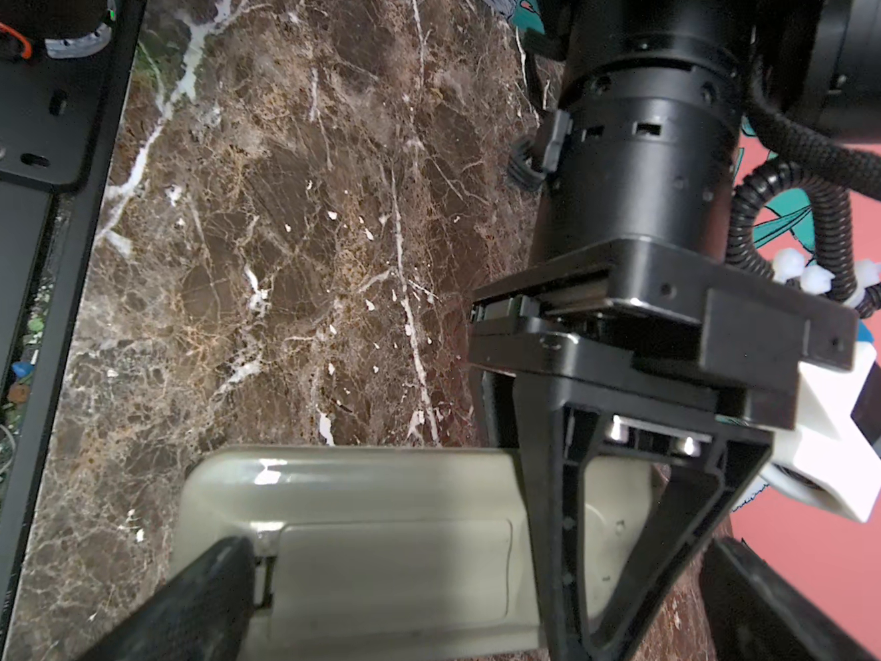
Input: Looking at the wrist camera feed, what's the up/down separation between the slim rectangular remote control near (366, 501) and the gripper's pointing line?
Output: 0.1 inches up
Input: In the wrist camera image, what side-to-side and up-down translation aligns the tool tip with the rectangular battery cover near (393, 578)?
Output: 0.7 inches left and 0.5 inches down
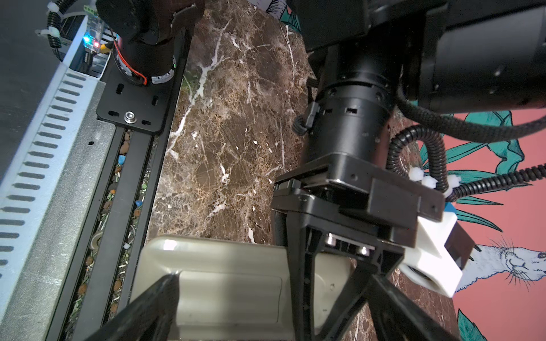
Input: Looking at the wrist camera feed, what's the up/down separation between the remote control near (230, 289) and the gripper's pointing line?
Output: 0.3 inches down
